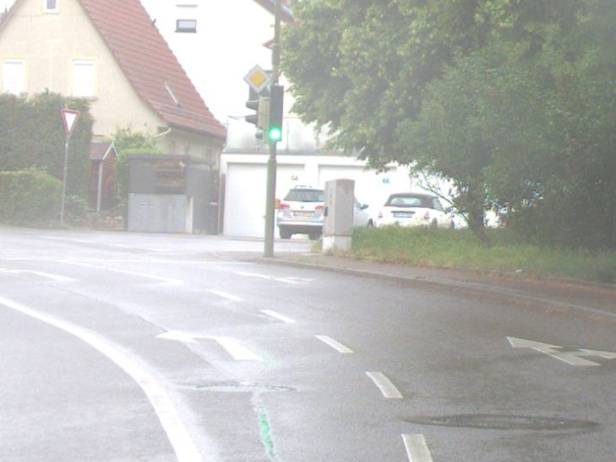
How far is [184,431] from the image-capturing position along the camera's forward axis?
693 inches

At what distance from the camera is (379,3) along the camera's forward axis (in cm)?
6202

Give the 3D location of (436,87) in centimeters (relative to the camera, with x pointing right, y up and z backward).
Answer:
(258, 286, -5976)

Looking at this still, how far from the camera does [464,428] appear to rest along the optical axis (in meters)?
18.2

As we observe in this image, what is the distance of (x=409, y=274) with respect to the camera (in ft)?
154

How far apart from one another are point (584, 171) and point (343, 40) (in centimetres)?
1301

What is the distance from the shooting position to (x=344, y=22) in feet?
206

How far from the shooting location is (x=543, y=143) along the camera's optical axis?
2033 inches

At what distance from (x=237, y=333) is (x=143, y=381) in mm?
7017

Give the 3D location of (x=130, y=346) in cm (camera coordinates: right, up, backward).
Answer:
(-158, -102, -2652)

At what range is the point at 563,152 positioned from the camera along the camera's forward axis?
51119mm

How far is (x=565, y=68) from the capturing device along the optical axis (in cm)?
5525

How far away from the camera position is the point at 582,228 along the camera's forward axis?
51.1m

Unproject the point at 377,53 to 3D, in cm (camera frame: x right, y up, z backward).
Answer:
(141, 356, -6034)
